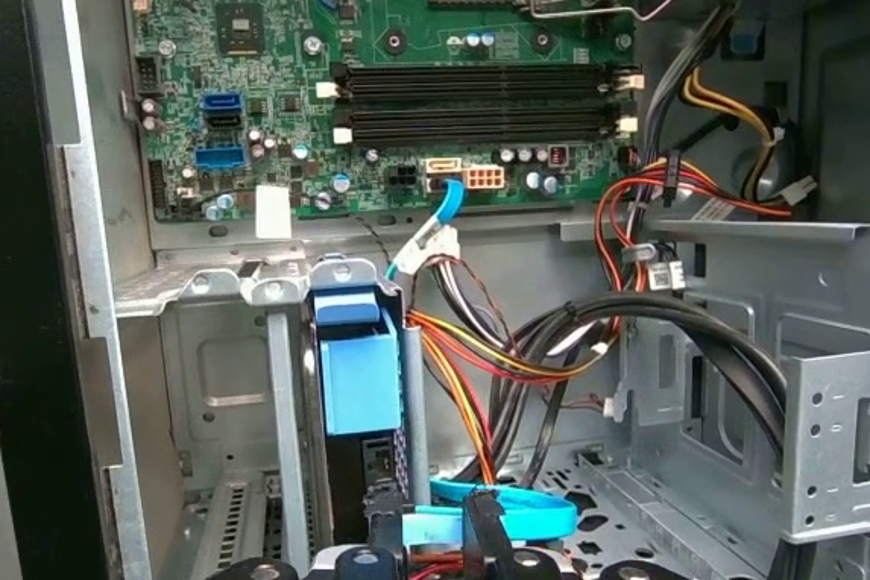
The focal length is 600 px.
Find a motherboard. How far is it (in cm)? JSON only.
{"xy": [354, 67], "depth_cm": 28.3}
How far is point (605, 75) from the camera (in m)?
0.301
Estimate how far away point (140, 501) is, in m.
0.150
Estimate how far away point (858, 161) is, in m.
0.309
